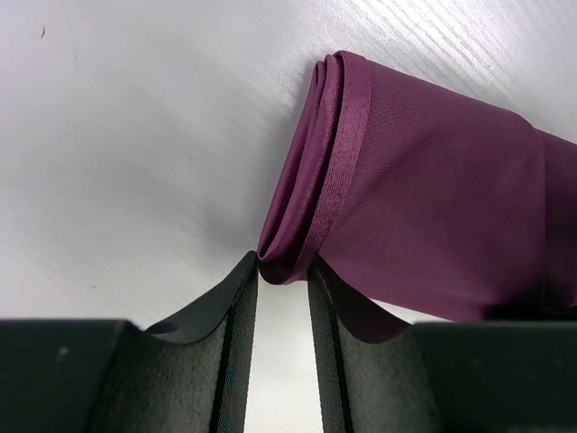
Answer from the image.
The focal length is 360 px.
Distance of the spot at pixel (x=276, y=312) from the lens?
0.169 m.

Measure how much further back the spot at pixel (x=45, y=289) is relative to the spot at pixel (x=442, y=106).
0.023 m.

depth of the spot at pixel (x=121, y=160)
0.136 m.

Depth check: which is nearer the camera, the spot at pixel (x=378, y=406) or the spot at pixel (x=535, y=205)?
The spot at pixel (x=378, y=406).

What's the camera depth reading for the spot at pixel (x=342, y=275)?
0.155 m.

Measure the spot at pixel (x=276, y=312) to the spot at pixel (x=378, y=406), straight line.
0.121 m.

